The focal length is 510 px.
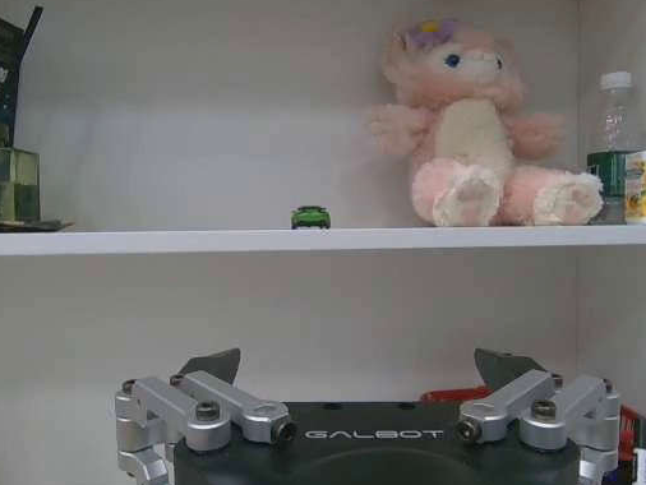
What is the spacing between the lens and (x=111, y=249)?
43.0 cm

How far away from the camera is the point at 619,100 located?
579 millimetres

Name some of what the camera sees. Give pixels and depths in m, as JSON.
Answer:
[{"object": "green car", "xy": [310, 217], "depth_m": 0.511}]

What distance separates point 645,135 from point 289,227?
0.451m

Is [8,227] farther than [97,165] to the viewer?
No

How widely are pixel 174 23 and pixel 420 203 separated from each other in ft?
1.336

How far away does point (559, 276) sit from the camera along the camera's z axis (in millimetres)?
719

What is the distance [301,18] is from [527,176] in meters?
0.364

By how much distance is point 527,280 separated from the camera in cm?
71.5

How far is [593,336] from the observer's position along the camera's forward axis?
0.689 meters

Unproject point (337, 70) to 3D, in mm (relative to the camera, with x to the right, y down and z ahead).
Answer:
(20, -233, 681)

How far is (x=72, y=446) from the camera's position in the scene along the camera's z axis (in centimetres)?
66.7

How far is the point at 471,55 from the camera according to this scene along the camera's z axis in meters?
0.587

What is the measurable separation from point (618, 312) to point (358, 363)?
34.6cm

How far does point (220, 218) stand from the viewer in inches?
26.55

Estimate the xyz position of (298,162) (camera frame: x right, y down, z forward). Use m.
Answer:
(-0.033, -0.108, 0.681)

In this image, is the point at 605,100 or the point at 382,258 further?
the point at 382,258

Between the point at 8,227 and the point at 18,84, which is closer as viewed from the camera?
the point at 8,227
